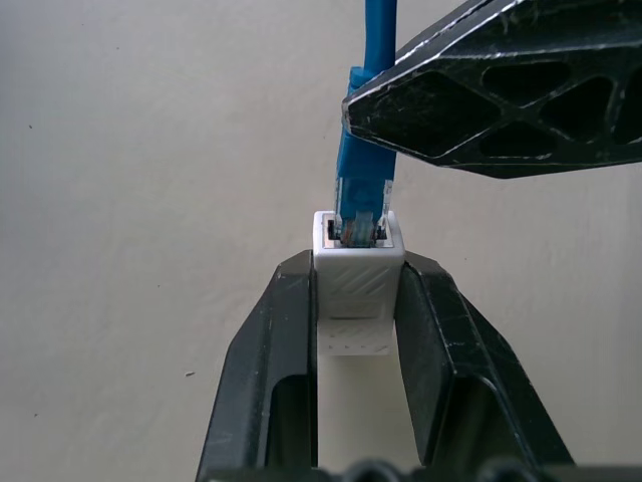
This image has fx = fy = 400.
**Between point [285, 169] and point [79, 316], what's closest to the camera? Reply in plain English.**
Comparing how far point [285, 169] and point [79, 316] are from the camera, the nearer is point [79, 316].

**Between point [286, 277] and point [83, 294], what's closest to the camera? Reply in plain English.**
Comparing how far point [286, 277] and point [83, 294] are from the camera, the nearer is point [286, 277].

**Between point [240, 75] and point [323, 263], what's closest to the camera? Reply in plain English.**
Comparing how far point [240, 75] and point [323, 263] are from the camera, the nearer is point [323, 263].

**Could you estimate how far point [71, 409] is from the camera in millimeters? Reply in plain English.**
Point [71, 409] is at a depth of 97 millimeters.

